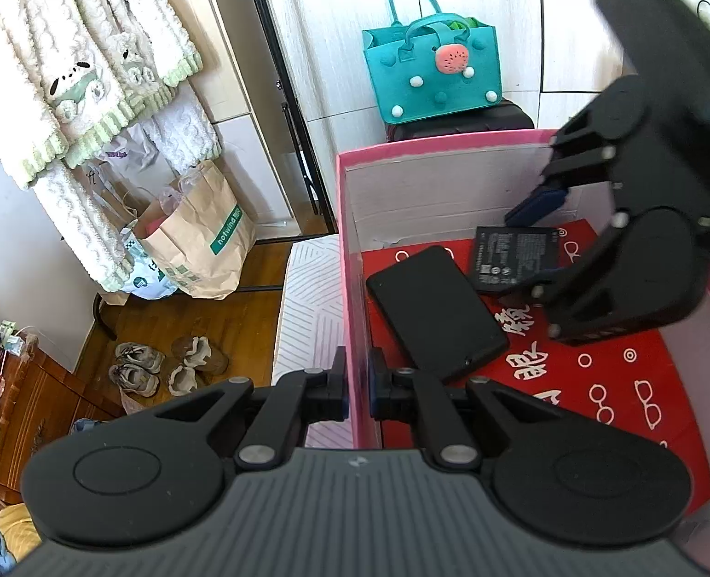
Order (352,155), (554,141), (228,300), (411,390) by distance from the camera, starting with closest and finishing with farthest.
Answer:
(411,390) → (554,141) → (352,155) → (228,300)

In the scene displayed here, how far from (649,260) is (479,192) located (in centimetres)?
15.2

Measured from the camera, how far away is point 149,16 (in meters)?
0.52

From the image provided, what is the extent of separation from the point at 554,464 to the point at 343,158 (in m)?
0.21

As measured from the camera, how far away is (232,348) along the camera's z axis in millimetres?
1052

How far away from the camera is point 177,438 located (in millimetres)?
61

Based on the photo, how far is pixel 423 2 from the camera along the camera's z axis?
2.010 feet

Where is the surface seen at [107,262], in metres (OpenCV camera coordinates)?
(-0.568, -0.055, 0.636)

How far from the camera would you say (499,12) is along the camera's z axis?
0.62 meters

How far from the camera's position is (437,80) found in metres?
0.62

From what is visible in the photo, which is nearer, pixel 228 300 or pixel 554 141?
pixel 554 141

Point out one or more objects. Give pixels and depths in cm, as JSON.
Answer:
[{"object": "black phone-like slab", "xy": [436, 313], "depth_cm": 20.6}, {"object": "pink box", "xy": [443, 145], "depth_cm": 21.0}]

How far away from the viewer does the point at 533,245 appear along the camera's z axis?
21.1cm

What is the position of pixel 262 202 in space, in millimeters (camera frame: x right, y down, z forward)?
(-348, -321, 1222)

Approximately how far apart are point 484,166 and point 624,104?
0.12 meters

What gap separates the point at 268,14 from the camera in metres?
0.46

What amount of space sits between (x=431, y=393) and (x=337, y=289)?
7.57 inches

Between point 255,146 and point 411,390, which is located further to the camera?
point 255,146
